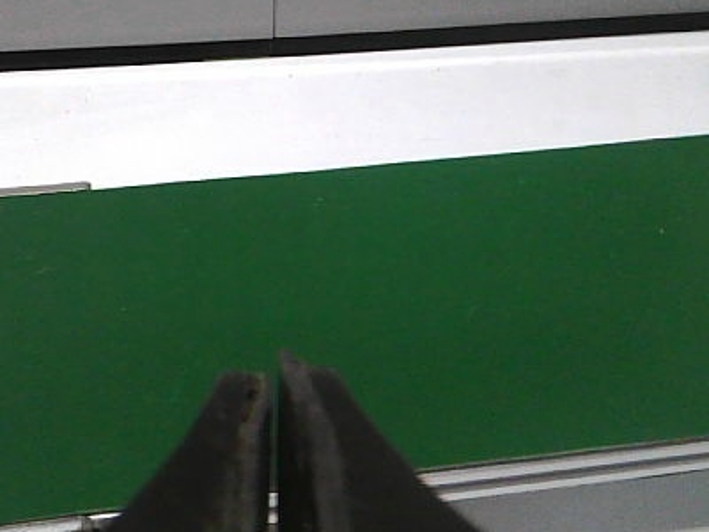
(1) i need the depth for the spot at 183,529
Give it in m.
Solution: The depth is 0.072 m.
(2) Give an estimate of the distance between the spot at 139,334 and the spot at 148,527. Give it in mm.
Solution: They're about 256 mm apart.
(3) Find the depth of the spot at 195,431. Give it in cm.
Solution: 9.3 cm from the camera.
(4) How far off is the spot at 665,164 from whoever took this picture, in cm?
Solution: 40.9 cm or so.
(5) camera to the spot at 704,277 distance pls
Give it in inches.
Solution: The spot at 704,277 sits about 14.3 in away.
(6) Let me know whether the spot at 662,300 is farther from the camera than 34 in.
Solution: No
